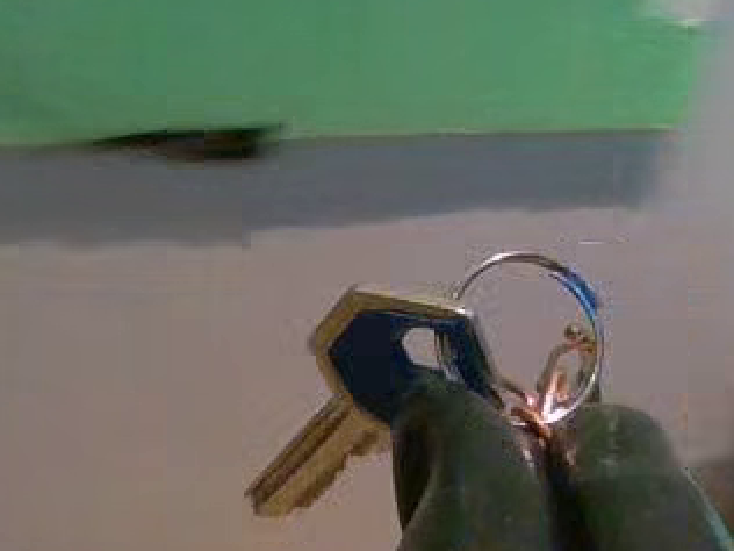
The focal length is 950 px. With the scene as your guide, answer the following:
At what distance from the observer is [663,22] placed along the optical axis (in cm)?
49.5

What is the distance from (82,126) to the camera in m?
0.440

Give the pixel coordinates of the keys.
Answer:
(412,373)

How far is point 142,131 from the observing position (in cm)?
44.9

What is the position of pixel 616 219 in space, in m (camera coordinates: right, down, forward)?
(0.148, -0.033, 0.555)

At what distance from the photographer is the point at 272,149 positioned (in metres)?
0.480

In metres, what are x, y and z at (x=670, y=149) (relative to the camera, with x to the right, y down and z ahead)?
(0.177, -0.073, 0.546)

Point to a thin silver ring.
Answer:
(528, 328)

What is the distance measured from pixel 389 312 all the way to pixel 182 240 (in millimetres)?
395

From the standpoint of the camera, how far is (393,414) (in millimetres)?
106

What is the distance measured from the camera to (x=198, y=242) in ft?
1.618

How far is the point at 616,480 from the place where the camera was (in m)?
0.073

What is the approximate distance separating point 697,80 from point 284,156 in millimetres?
238

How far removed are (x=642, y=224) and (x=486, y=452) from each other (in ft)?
1.676

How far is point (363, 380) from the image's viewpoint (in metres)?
0.110
